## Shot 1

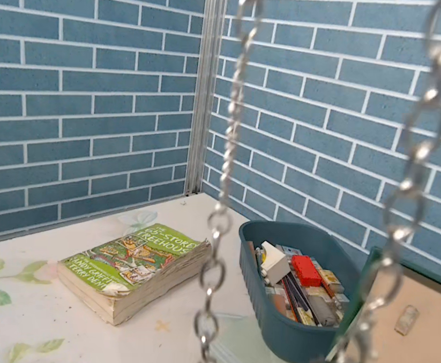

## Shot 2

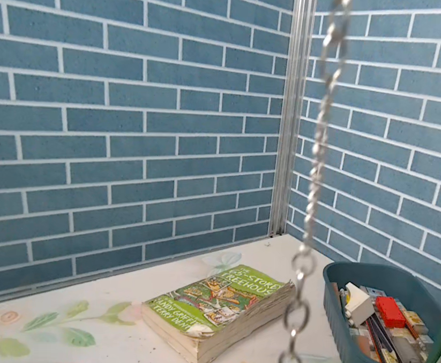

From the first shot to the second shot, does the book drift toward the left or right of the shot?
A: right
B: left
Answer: A
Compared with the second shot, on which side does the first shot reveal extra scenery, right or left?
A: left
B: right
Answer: B
